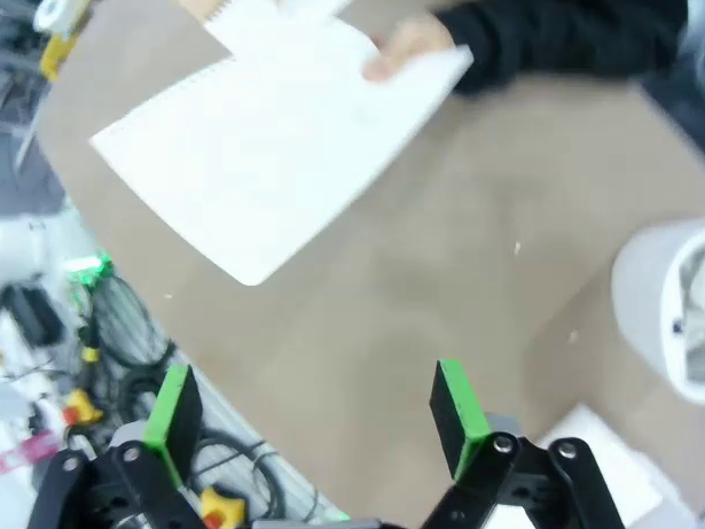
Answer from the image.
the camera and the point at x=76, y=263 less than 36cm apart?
nope
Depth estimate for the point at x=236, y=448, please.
0.671m or so.
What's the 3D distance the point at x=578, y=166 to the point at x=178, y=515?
Around 0.408m.
